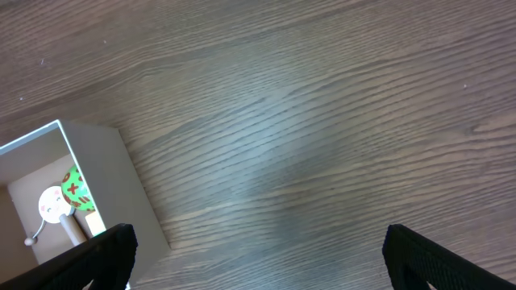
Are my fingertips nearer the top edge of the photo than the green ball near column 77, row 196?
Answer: No.
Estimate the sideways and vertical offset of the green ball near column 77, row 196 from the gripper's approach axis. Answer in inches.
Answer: Move the gripper 8.1 in to the left and 4.3 in down.
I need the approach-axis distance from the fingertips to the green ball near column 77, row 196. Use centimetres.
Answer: Something like 17.3 cm.
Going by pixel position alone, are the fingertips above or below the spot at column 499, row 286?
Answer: The fingertips appear above the spot at column 499, row 286 in the shot.
